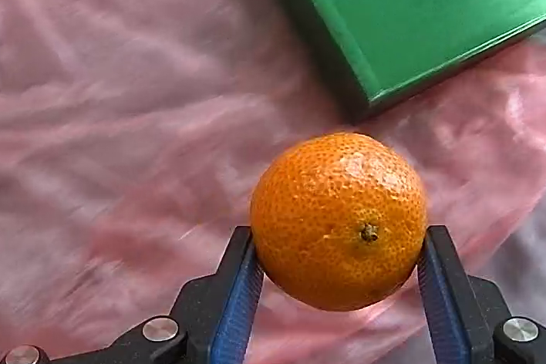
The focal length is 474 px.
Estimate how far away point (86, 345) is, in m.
0.145
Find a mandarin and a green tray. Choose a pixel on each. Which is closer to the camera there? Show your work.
Mandarin: at (339, 219), depth ≈ 10.2 cm
Green tray: at (497, 48), depth ≈ 20.3 cm
Compare the depths: 10.2 < 20.3
Closer to the camera: mandarin
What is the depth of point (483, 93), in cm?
19.8
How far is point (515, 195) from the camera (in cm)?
18.9
